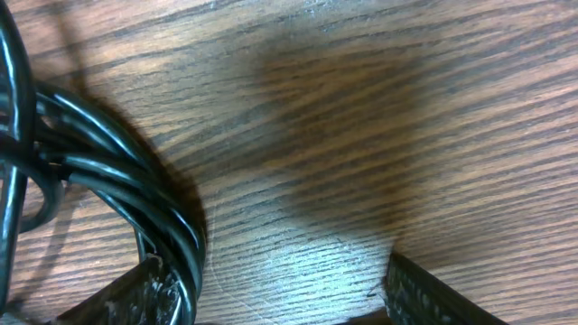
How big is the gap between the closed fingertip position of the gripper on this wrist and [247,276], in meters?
0.017

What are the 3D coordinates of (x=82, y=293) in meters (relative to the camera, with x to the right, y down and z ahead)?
(-0.079, 0.051, 0.112)

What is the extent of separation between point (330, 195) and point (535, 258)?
70mm

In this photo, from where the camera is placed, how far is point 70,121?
0.083m

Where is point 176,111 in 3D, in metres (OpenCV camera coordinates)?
(-0.032, -0.014, 0.085)

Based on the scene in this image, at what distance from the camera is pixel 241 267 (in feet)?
0.336

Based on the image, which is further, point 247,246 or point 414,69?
point 247,246

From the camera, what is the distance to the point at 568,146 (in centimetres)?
8.1

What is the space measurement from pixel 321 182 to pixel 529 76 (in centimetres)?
6.1

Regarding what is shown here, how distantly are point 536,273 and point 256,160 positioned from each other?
9.8cm

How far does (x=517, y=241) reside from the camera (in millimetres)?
92

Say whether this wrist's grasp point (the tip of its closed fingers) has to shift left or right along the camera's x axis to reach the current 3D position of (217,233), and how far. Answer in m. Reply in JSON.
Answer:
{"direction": "left", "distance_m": 0.023}

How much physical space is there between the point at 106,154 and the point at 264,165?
4.6cm

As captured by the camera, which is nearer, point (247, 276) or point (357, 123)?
point (357, 123)

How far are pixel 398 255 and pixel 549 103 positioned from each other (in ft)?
0.192

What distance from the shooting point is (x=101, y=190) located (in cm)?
8.4

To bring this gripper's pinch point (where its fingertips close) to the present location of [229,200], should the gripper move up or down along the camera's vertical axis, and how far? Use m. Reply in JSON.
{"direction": "up", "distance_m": 0.022}

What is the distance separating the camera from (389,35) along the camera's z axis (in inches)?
2.93

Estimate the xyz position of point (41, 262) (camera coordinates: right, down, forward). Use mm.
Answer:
(-91, 38, 108)

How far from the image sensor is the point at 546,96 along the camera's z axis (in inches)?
3.02

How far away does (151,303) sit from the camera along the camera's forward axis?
78 mm

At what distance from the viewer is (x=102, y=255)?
0.345ft

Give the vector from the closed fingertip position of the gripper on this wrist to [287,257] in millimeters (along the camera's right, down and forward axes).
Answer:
(1, -2, 5)

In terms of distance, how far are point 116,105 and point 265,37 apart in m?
0.048
